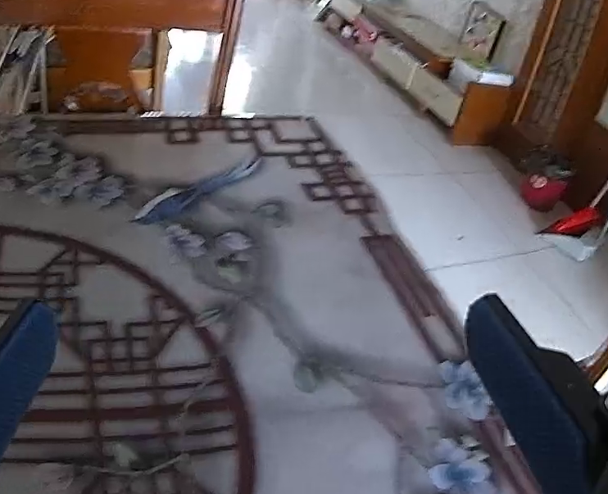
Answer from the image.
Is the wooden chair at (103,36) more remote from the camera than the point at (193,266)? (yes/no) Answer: yes
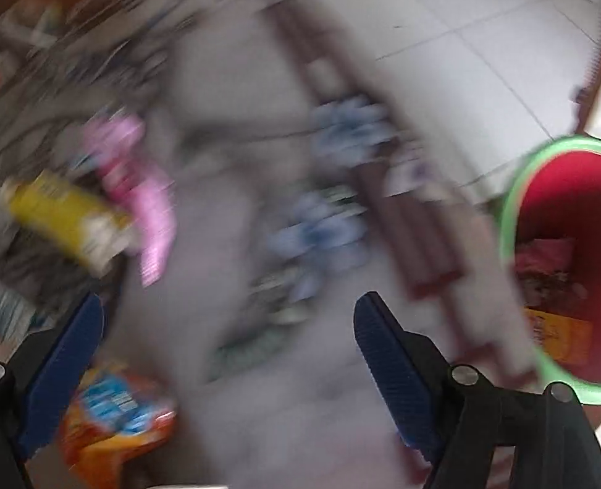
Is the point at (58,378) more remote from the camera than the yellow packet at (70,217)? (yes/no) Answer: no
